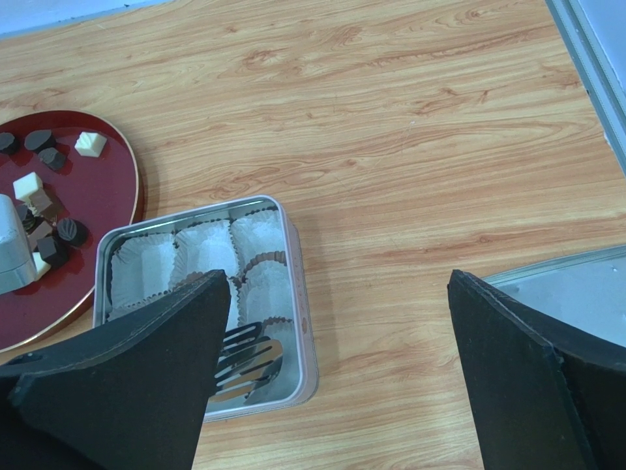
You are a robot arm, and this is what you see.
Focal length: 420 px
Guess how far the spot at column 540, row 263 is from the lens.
36.7 centimetres

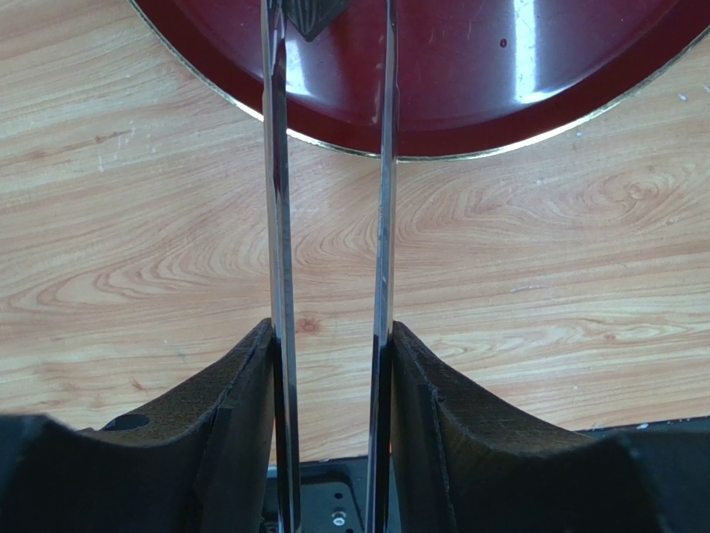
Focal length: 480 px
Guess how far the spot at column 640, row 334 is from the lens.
29.7 centimetres

